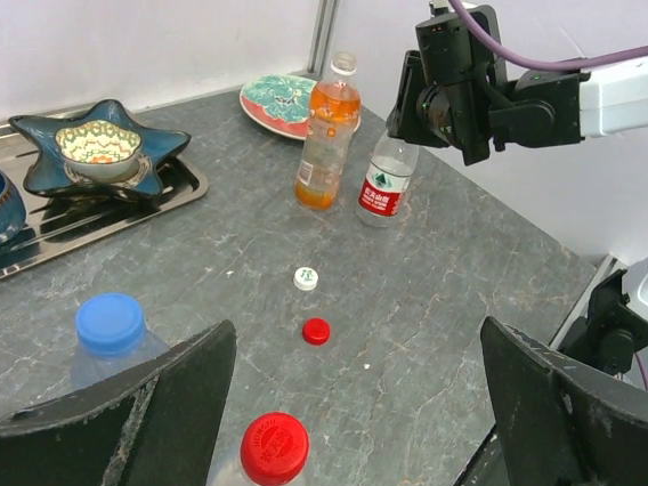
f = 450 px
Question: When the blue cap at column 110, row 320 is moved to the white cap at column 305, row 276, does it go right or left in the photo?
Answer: right

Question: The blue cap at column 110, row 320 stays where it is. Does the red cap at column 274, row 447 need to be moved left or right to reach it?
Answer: left

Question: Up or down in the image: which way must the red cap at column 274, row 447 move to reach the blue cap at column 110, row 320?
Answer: up

